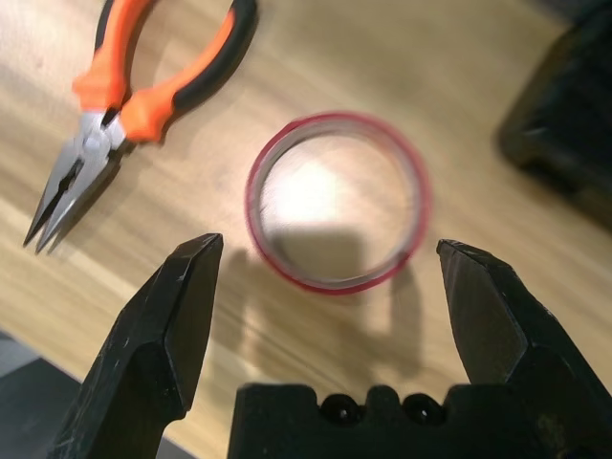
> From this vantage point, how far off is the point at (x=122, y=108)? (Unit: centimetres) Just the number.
18.4
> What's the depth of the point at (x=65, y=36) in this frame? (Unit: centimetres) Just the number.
19.5
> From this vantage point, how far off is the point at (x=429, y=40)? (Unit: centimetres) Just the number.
19.8
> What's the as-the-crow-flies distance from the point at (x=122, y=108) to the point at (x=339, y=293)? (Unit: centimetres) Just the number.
14.0
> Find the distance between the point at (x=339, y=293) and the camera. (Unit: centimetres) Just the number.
18.8
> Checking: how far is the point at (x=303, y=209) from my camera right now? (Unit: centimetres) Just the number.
19.1
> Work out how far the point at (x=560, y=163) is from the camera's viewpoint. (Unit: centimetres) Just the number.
16.8
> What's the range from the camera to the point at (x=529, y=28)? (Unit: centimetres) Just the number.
20.0
